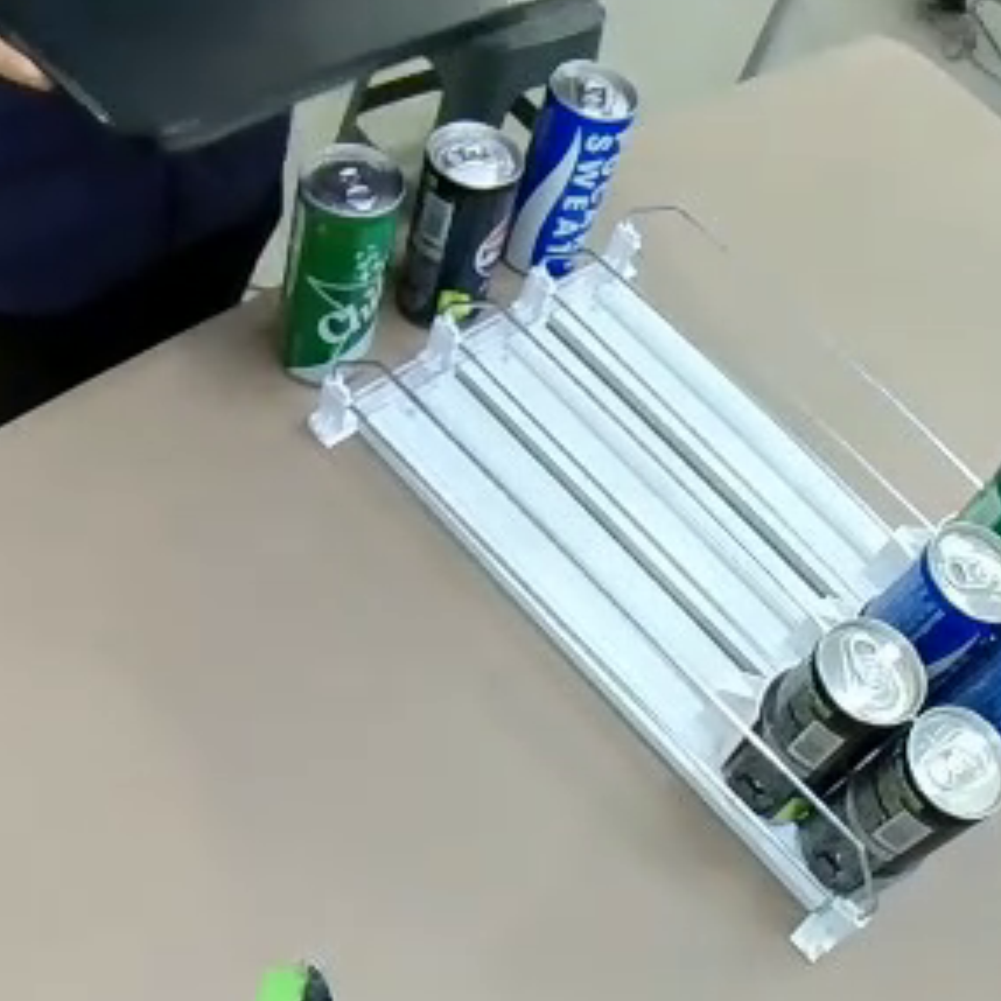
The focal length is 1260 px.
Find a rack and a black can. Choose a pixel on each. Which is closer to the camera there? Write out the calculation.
Rack: at (649, 502), depth ≈ 69.5 cm
Black can: at (859, 680), depth ≈ 52.8 cm
Depths: 52.8 < 69.5
Closer: black can
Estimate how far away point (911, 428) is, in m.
0.790
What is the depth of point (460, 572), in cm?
64.4
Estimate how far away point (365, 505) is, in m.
0.645
